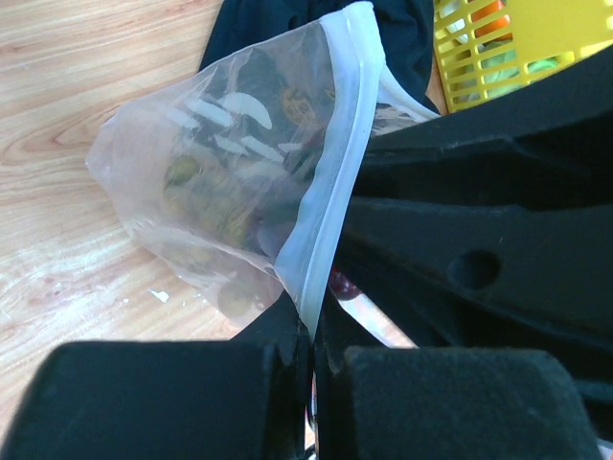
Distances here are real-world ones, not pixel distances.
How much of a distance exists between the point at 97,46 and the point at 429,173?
312 mm

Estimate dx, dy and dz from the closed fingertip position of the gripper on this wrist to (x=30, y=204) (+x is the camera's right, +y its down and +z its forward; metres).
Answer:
(-0.216, -0.041, 0.134)

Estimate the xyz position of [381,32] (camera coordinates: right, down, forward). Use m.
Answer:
(0.062, -0.182, 0.335)

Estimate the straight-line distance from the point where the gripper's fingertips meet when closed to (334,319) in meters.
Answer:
0.055

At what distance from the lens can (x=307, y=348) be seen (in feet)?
0.270

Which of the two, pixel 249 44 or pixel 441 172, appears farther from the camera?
pixel 249 44

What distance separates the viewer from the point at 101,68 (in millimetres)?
295

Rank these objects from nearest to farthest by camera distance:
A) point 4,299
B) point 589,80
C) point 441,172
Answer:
1. point 589,80
2. point 441,172
3. point 4,299

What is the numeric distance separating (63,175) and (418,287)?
1.007ft

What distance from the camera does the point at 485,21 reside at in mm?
342

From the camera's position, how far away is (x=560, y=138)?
6.8 centimetres

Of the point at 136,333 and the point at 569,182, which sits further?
the point at 136,333

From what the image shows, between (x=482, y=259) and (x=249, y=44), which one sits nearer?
(x=482, y=259)

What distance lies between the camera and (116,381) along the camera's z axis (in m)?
0.032

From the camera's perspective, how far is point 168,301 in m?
0.331

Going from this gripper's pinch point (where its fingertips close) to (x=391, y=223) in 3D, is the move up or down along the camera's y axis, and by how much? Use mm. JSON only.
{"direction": "up", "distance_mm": 21}

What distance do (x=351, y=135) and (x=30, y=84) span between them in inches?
11.89

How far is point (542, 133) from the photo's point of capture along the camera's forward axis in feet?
0.228

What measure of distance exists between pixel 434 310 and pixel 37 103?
1.075 ft

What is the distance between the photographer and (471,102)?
393mm

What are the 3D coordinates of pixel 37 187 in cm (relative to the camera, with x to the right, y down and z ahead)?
(-21.1, -3.5, 28.4)

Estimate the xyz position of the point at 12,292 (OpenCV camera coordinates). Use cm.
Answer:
(-23.0, 4.6, 28.4)

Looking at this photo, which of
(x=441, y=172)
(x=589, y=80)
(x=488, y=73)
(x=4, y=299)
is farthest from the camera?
(x=488, y=73)

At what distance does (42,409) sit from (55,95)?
33.0 cm

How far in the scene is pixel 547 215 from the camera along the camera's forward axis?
61 millimetres

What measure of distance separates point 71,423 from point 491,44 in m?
0.424

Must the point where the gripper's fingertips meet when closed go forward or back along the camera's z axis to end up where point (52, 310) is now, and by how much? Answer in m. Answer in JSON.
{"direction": "forward", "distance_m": 0.146}
